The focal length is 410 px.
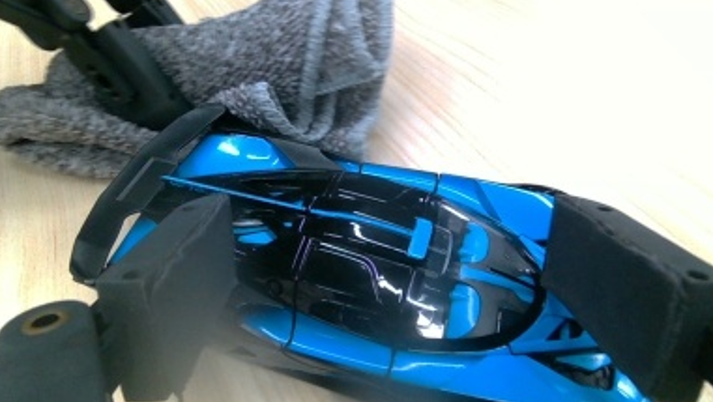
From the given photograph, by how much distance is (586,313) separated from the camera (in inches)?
2.96

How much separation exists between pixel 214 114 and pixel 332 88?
0.129ft

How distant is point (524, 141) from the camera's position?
0.528 feet

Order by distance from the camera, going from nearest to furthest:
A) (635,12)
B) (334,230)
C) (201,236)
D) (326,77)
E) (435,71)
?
(201,236), (334,230), (326,77), (435,71), (635,12)

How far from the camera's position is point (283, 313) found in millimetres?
97

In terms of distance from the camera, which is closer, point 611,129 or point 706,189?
point 706,189

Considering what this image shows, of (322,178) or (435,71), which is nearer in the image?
(322,178)

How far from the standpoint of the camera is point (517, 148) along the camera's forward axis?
158 millimetres

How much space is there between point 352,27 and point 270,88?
34 millimetres

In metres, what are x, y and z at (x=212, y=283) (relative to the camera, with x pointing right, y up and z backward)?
(-0.028, -0.016, -0.079)

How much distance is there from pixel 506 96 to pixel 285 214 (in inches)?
4.82

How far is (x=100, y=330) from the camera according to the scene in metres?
0.061

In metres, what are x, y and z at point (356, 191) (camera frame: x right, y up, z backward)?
(0.000, 0.003, -0.108)

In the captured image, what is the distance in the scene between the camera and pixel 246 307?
3.89 inches

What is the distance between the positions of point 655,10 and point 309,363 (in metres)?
0.250

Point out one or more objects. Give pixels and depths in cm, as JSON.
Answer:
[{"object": "cloth", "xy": [268, 73], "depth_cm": 13.1}]

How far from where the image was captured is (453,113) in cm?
17.3

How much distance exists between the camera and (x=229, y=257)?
0.086 m
